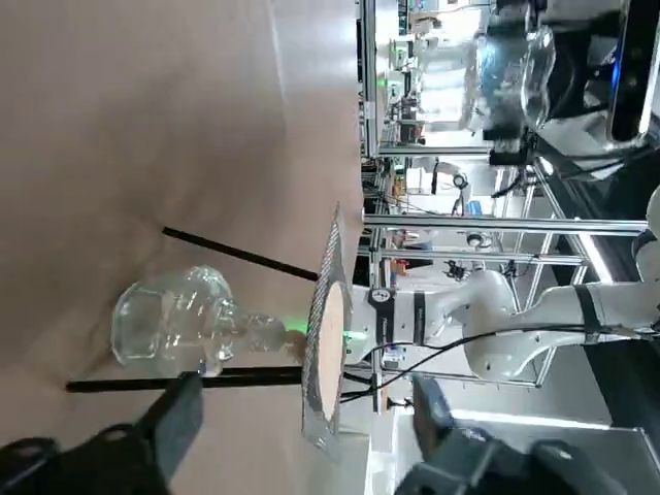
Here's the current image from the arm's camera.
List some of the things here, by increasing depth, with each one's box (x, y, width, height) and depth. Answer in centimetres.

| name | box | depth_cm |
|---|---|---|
| black rod | [66, 373, 236, 20] | 21.4 |
| clear glass bottle | [111, 266, 177, 110] | 24.0 |

